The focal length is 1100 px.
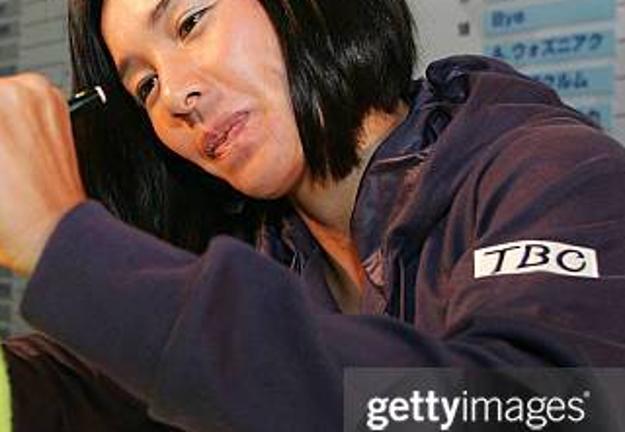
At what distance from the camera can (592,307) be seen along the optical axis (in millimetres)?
727

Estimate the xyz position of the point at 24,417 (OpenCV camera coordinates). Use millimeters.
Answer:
(-298, 208, 1114)

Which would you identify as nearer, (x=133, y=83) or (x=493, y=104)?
(x=493, y=104)

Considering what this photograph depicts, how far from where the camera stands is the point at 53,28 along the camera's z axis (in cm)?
306

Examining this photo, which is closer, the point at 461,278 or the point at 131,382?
the point at 131,382

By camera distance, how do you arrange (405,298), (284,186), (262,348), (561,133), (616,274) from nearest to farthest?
(262,348) < (616,274) < (561,133) < (405,298) < (284,186)

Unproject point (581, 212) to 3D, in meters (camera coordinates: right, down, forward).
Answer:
(0.19, 0.00, 0.81)

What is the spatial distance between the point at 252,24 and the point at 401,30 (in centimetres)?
22

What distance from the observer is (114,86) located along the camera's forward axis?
1467 millimetres

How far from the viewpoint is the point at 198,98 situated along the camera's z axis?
119 cm

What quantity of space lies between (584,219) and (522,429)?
0.19 m

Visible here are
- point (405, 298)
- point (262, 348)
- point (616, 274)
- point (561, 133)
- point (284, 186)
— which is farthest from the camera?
point (284, 186)

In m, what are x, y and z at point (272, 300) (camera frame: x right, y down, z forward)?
(-0.02, 0.05, 0.64)

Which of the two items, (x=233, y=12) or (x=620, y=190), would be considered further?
(x=233, y=12)

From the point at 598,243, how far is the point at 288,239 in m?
0.67

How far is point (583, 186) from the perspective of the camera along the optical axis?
0.83 m

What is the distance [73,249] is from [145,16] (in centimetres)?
64

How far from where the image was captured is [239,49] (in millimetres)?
1204

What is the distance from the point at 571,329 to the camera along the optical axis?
709 millimetres

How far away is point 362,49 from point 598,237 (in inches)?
22.0

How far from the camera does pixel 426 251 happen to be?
1035 millimetres

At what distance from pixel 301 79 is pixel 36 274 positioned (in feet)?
2.03

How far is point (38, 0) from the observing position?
3.13 metres
